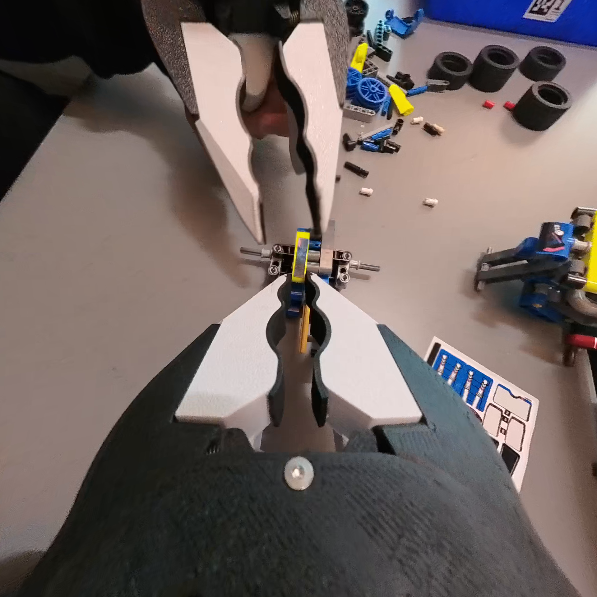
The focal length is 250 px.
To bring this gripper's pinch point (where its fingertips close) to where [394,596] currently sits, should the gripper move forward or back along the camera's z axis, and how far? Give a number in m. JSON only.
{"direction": "back", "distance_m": 0.116}

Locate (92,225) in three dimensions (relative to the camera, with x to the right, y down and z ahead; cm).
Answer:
(-16.2, -5.7, 19.7)

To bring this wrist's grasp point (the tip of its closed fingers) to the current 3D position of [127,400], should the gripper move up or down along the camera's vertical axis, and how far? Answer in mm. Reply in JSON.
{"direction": "down", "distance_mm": 78}

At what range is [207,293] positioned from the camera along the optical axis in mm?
184

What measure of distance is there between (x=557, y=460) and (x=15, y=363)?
35.2cm

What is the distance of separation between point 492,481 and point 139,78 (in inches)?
15.17

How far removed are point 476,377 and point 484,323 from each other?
1.65 inches

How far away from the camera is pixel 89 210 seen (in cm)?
20.1

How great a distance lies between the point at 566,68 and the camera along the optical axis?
12.12 inches

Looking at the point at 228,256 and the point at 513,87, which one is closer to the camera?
the point at 228,256

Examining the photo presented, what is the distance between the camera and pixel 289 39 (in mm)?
124

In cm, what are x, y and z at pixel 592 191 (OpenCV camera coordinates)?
(28.3, -10.4, 24.2)

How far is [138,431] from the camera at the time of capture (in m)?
0.060

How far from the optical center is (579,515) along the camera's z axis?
0.494ft

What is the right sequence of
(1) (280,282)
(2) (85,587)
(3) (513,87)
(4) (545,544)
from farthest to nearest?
1. (3) (513,87)
2. (4) (545,544)
3. (1) (280,282)
4. (2) (85,587)

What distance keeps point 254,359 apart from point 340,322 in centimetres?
3.5

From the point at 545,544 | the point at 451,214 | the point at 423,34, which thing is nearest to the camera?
the point at 545,544

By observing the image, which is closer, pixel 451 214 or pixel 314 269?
pixel 314 269

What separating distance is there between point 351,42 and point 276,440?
1.396ft

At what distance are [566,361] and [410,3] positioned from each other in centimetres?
47.3

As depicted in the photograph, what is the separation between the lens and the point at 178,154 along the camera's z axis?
226 millimetres

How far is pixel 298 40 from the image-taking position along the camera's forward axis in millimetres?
125

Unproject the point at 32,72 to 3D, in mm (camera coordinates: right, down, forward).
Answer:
(-247, -210, 233)

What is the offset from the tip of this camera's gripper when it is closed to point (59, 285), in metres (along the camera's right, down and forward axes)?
(-0.171, 0.005, 0.026)

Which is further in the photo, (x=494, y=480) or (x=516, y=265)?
(x=516, y=265)

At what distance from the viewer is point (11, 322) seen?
0.168 metres

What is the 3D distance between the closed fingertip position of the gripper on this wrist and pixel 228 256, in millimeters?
72
